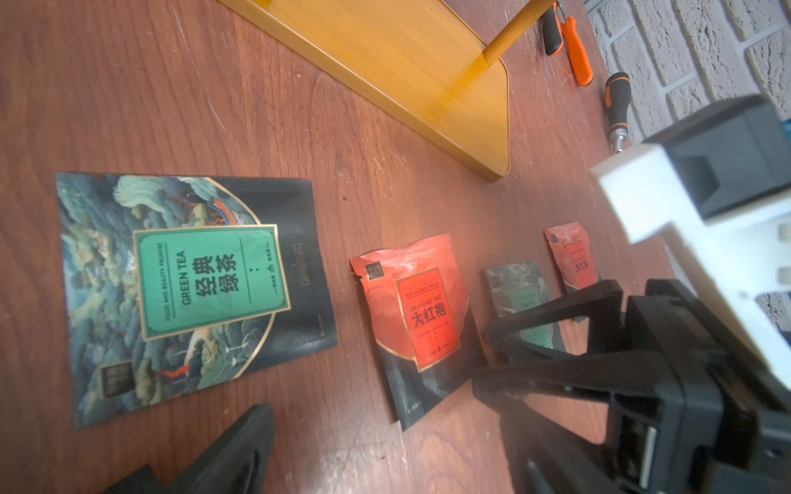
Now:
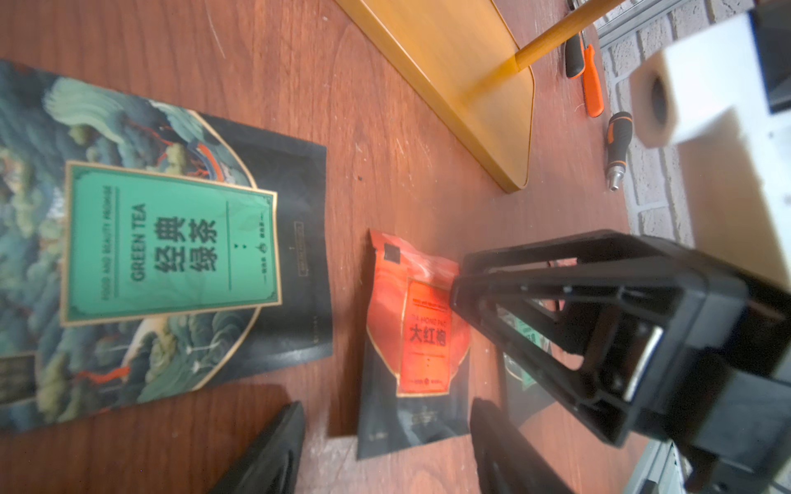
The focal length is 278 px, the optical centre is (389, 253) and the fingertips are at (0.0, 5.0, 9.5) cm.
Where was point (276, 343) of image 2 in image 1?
[291, 339]
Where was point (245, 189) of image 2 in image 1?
[252, 226]
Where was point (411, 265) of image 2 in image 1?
[394, 269]
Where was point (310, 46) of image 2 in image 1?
[289, 101]
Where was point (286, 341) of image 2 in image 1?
[298, 337]
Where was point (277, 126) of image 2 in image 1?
[271, 172]
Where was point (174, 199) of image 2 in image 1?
[202, 243]
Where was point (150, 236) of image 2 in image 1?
[190, 272]
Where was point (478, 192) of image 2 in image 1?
[460, 186]
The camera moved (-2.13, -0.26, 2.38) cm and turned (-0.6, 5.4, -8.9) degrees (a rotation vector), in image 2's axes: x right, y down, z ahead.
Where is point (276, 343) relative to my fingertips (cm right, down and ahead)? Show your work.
In image 1: (291, 339)
Lens distortion: small
Corrected for the turn = (291, 339) rotated by (0.6, -5.4, 8.9) degrees = (248, 320)
Disparity in x = 248 - 276 = -28 px
Pixels from centre = 248 - 389 = -141 px
Depth = (focal length * move right - pixels from centre * move ahead) / disparity = (278 * (-2.13) - (-141) * 2.38) / (-28) = (-592.14 - (-335.58)) / (-28) = -256.56 / (-28) = 9.2 cm
Right of the camera ~ -3.7 cm
Down from the camera ~ 2.8 cm
Offset = (right, down, depth) - fingertips = (-3.7, 2.8, 9.2) - (0.0, 5.0, 9.5) = (-3.7, -2.2, -0.3) cm
Between the fingers? no
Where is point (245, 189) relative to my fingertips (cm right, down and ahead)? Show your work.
In image 1: (252, 226)
Lens distortion: small
Corrected for the turn = (252, 226) rotated by (0.6, -5.4, 8.9) degrees = (224, 197)
Disparity in x = 224 - 245 = -21 px
Pixels from centre = 224 - 389 = -165 px
Depth = (focal length * move right - pixels from centre * move ahead) / disparity = (278 * (-2.13) - (-165) * 2.38) / (-21) = (-592.14 - (-392.7)) / (-21) = -199.44 / (-21) = 9.5 cm
Right of the camera = (x - centre x) * depth / focal length = (245 - 389) * 9.5 / 278 = -4.9 cm
Down from the camera = (y - centre y) * depth / focal length = (189 - 253) * 9.5 / 278 = -2.2 cm
Offset = (right, down, depth) - fingertips = (-4.9, -2.2, 9.5) - (0.0, 5.0, 9.5) = (-4.9, -7.2, 0.0) cm
Between the fingers? no
